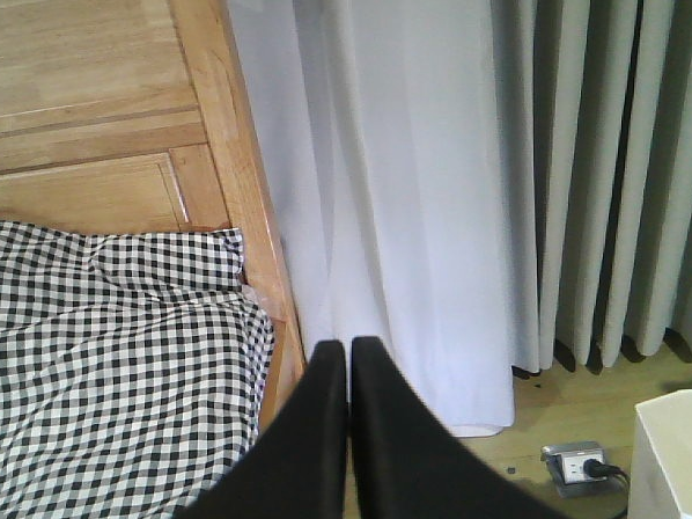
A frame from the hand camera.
the spot at (198,112) depth: 83.7 centimeters
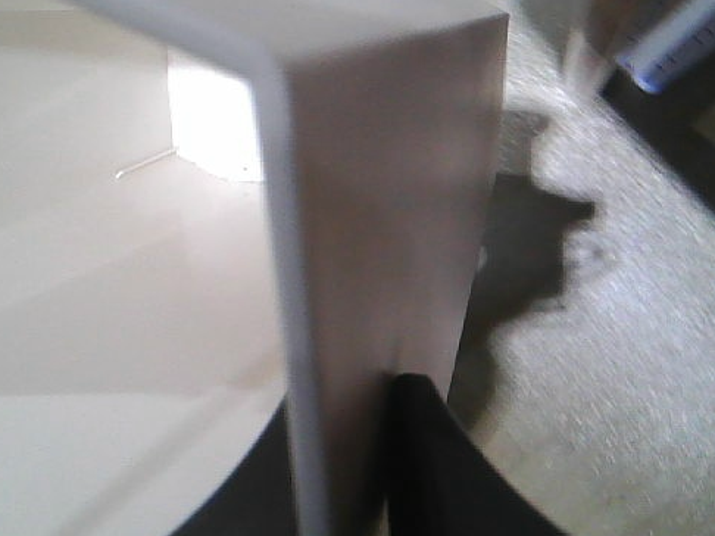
the spot at (412,52) depth: 12.3 centimeters
